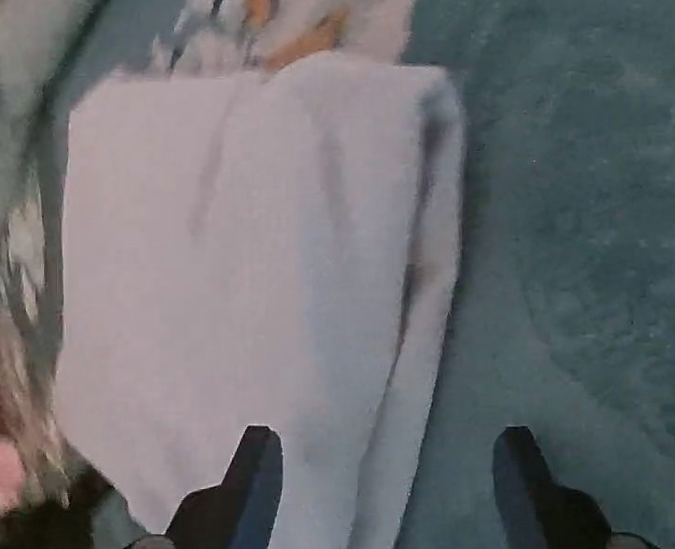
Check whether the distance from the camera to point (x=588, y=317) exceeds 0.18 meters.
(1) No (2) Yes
1
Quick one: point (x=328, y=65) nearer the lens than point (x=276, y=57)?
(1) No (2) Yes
2
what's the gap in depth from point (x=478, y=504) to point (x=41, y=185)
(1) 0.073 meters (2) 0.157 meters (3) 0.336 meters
3
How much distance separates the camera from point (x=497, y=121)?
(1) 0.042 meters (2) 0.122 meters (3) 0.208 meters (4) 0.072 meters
2
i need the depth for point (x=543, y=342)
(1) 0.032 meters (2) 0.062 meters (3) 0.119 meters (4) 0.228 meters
3
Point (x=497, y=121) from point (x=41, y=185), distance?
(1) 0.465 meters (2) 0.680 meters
1
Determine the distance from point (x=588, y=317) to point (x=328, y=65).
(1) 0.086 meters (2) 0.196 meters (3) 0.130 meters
1
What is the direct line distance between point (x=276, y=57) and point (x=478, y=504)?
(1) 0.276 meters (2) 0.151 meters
2
